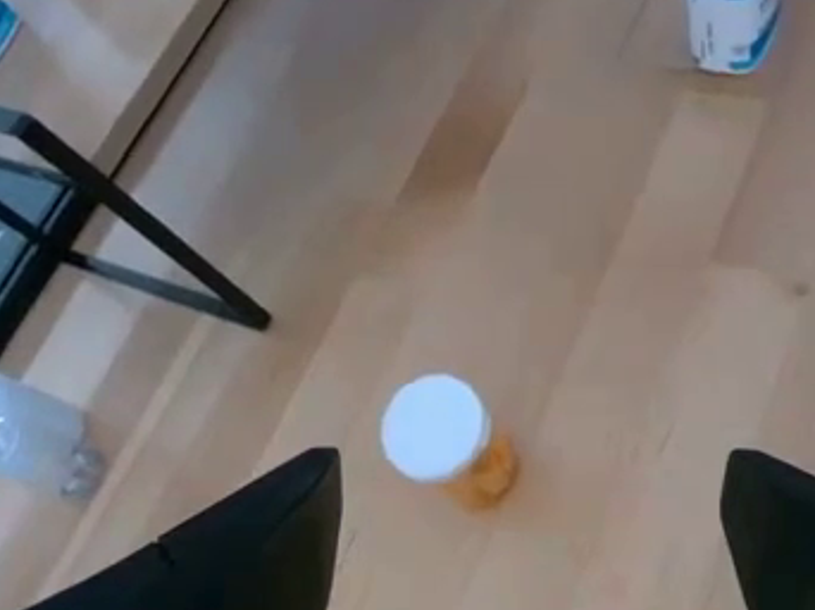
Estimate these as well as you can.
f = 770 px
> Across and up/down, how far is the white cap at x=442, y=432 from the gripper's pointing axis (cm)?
left: 1.8; down: 7.9
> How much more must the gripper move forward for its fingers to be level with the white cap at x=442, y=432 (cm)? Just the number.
19.1
